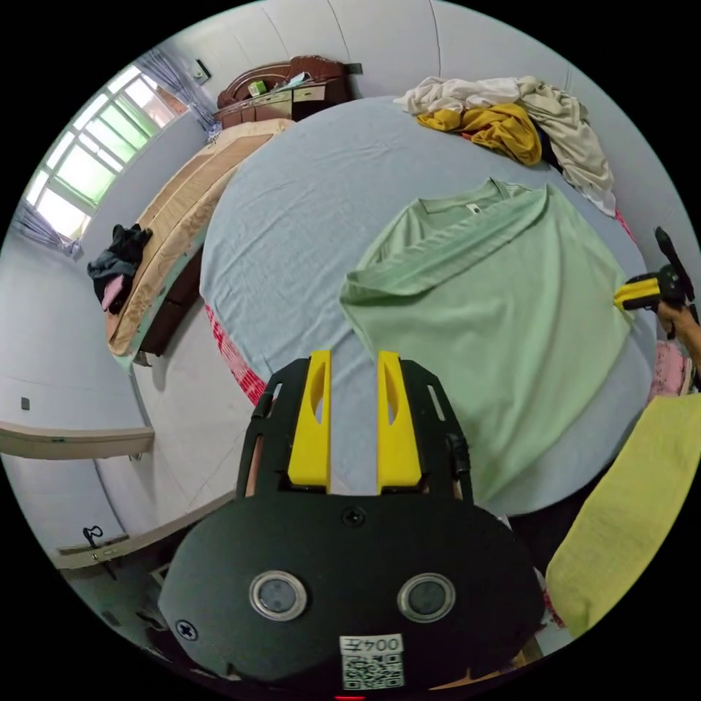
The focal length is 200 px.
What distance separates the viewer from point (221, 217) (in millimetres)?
390

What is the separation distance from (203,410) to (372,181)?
1.758 meters

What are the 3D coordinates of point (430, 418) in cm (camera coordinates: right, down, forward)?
(3.3, 2.5, 8.2)

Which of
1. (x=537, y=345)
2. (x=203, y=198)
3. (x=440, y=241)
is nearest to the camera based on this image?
(x=537, y=345)

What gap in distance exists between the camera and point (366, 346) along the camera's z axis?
27.4cm

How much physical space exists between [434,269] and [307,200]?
29.3 cm

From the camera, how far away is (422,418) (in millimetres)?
82

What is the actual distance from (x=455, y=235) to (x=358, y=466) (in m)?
0.380

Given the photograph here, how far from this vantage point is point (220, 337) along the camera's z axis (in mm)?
331

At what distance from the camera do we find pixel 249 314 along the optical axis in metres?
0.322

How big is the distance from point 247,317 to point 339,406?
218 mm

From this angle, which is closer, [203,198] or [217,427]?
[203,198]

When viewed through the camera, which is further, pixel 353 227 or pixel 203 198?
pixel 203 198

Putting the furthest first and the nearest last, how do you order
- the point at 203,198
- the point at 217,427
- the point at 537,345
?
the point at 217,427
the point at 203,198
the point at 537,345

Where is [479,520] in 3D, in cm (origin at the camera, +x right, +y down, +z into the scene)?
(3.8, 4.9, 4.3)

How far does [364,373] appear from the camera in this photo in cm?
27.0

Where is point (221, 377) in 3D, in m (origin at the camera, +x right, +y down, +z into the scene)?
(-0.963, 0.139, 1.319)

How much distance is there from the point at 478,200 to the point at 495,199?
0.144 ft

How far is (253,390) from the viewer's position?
11.87 inches

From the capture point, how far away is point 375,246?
0.296 m

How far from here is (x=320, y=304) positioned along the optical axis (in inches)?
11.75

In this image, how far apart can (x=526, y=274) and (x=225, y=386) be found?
5.365 ft

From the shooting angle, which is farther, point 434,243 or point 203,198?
point 203,198
